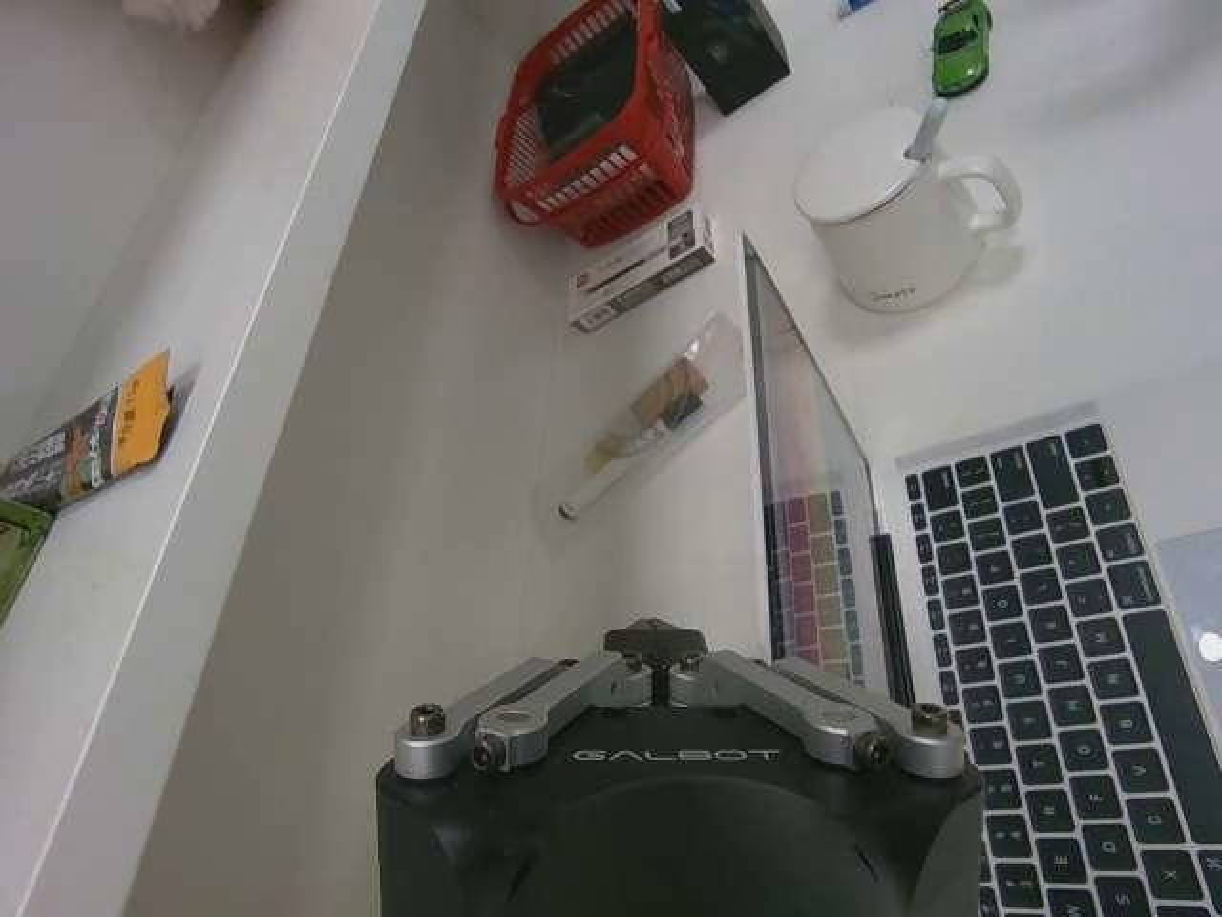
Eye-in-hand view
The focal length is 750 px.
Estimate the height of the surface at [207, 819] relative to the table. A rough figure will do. 20 cm
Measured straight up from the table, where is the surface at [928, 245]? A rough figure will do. 5 cm
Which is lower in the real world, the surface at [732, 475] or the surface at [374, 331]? The surface at [732, 475]
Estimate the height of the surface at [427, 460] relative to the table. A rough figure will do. 12 cm
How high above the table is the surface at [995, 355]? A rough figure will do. 0 cm
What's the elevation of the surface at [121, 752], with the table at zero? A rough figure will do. 34 cm
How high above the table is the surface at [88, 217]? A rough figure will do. 36 cm
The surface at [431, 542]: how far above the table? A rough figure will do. 10 cm
